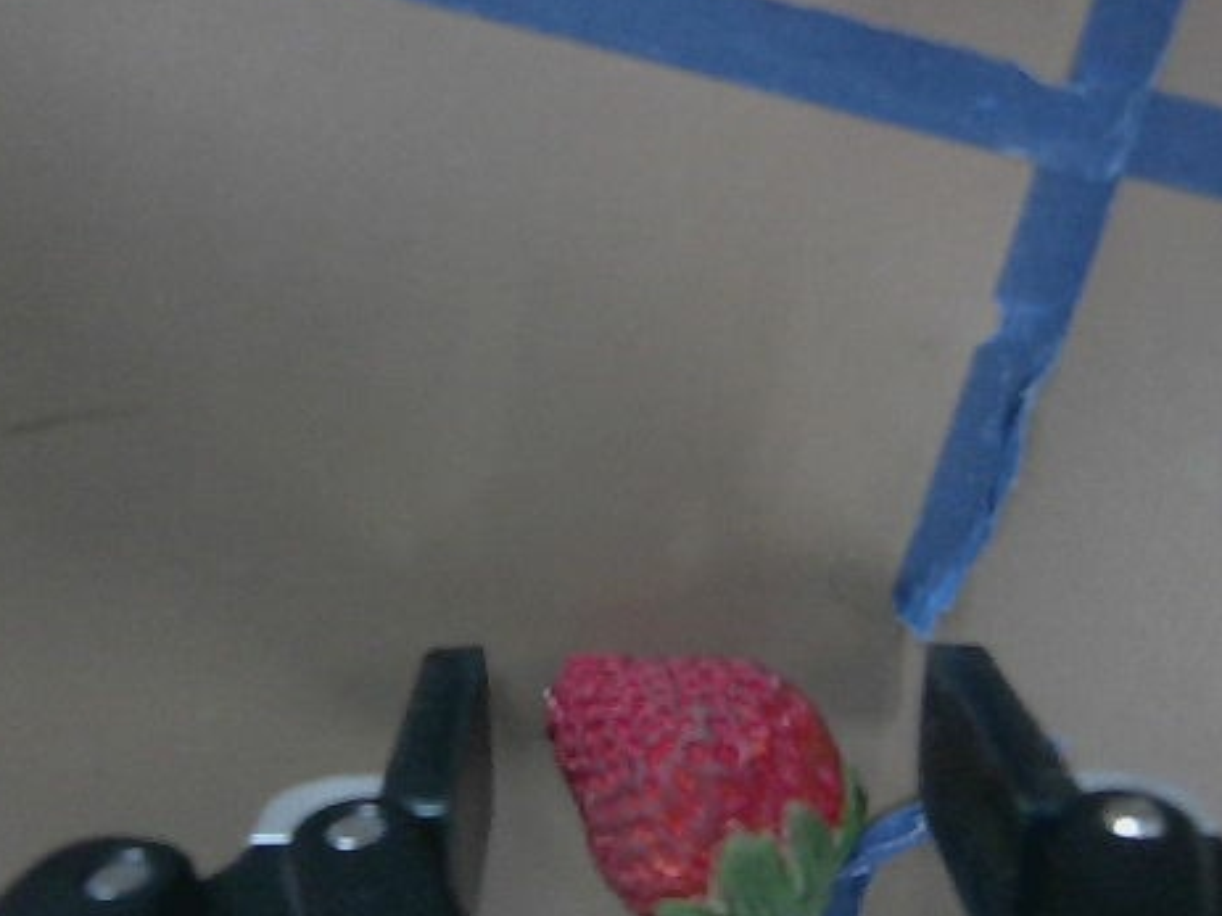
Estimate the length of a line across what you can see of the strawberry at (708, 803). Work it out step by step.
True size ≈ 3.2 cm
Opposite edges: (576, 803), (864, 803)
Apparent size = 864 − 576 = 288 px
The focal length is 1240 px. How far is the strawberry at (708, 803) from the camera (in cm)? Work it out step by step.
Depth = focal length × true size / apparent size = 1240 × 3.2 / 288 = 13.8 cm
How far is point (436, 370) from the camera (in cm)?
14.4
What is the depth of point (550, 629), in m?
0.153
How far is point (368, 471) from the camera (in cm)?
14.7
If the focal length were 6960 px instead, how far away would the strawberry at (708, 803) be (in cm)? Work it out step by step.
Depth = focal length × true size / apparent size = 6960 × 3.2 / 288 = 77.3 cm
